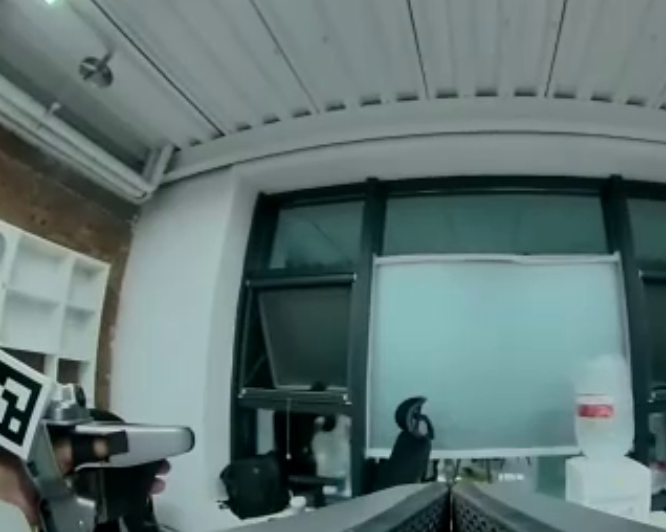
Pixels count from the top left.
the point at (556, 124) range from camera: 4.9 feet
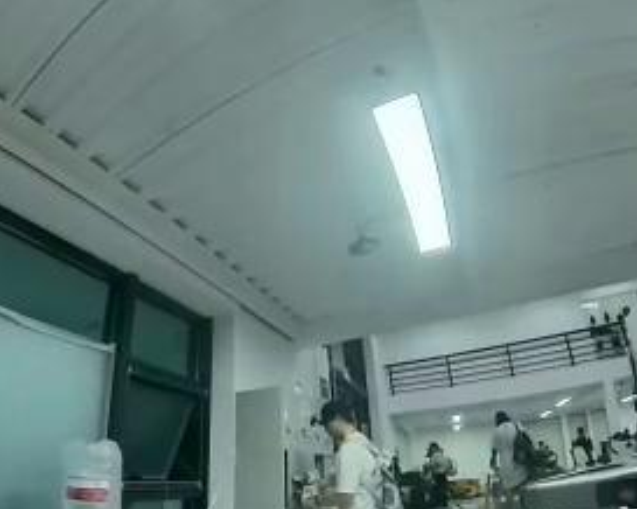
the point at (120, 372) range from camera: 6.1 feet
